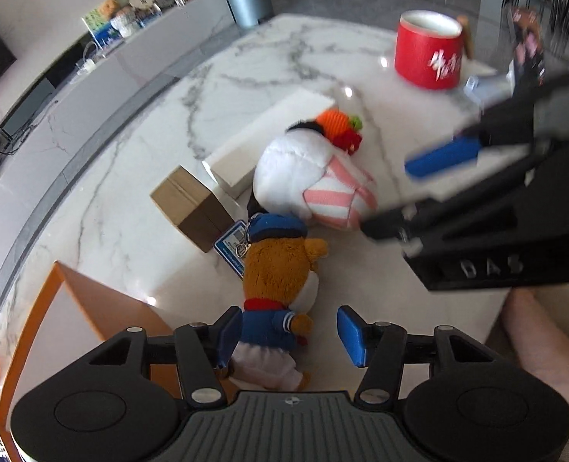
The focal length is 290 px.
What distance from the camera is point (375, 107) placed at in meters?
0.318

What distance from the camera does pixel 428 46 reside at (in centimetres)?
25.3

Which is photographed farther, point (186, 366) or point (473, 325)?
point (473, 325)

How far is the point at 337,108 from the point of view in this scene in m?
0.296

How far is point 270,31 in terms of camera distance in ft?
1.588

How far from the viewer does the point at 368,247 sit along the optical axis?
242mm

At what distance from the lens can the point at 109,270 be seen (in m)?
0.298

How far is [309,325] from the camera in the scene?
0.569ft

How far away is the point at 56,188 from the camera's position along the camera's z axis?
1161 mm

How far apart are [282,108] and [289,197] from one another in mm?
142

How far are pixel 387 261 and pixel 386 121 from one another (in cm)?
17.2

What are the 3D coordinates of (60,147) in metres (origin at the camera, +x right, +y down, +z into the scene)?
(-1.197, -0.461, 1.144)

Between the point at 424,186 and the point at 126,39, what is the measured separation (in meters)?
1.683

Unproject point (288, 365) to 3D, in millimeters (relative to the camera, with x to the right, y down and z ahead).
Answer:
(2, 89, 175)

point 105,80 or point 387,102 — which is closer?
point 387,102

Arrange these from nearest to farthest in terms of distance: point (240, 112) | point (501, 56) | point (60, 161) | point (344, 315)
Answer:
point (344, 315), point (240, 112), point (501, 56), point (60, 161)

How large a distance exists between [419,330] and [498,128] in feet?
0.527

